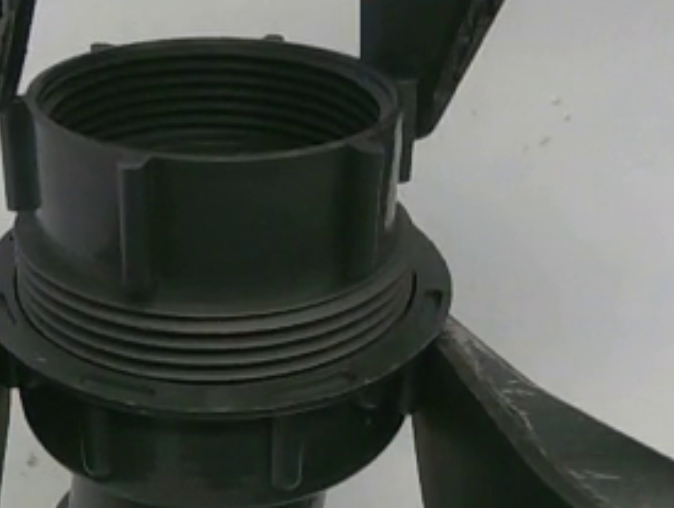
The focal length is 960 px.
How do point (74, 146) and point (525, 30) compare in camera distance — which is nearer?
point (74, 146)

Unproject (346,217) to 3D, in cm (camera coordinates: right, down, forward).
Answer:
(0.1, -0.5, 12.1)

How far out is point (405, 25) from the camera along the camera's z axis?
14.3cm

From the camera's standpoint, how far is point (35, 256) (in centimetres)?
12.2

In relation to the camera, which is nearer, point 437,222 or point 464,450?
point 464,450

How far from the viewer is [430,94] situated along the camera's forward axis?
14.4 cm

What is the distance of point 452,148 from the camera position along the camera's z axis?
14.63 inches

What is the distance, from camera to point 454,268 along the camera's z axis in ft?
1.140

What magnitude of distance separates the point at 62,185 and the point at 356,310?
0.041 meters

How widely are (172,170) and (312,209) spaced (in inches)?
0.71

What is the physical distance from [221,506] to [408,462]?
196mm

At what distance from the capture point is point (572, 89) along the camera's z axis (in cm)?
37.8

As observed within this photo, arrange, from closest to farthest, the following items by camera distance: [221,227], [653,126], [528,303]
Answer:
[221,227]
[528,303]
[653,126]

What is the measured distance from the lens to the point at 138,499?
0.411ft

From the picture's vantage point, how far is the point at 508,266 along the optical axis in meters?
0.345

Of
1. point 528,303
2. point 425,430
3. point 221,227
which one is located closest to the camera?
point 221,227

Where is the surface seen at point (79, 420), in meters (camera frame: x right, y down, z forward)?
(-0.034, 0.022, 0.123)

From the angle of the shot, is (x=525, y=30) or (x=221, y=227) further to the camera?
(x=525, y=30)

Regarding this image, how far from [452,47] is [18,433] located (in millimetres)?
250

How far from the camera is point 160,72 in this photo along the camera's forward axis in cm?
15.0

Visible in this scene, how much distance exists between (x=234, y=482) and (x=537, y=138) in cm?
27.0

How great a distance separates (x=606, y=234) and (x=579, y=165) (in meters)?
0.030

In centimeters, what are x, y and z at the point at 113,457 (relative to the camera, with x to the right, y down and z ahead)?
(-2.9, 2.6, 12.3)
